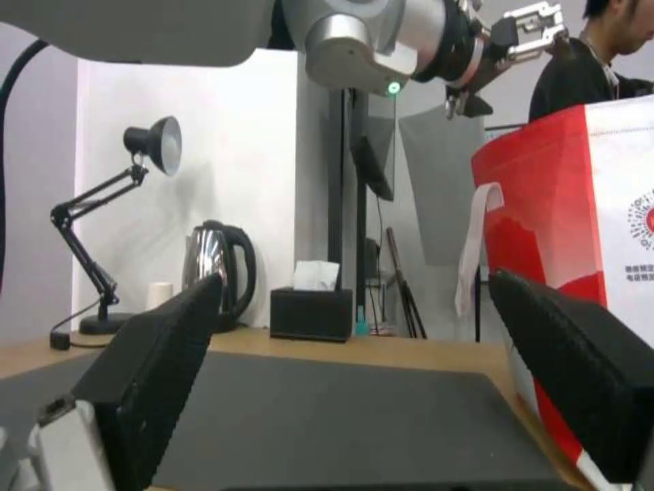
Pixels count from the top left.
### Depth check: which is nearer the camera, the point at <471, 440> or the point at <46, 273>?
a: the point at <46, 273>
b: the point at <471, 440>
b

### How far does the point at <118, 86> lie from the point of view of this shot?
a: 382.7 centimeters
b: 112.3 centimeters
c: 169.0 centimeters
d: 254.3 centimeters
b

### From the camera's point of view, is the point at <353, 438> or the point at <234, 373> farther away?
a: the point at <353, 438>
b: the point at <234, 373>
b

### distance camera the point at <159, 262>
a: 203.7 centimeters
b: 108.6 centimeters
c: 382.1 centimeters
b

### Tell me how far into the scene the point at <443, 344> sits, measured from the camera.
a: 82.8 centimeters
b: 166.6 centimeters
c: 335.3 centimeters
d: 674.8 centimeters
a

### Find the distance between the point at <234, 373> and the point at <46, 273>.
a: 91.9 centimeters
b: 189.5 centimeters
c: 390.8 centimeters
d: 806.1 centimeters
a

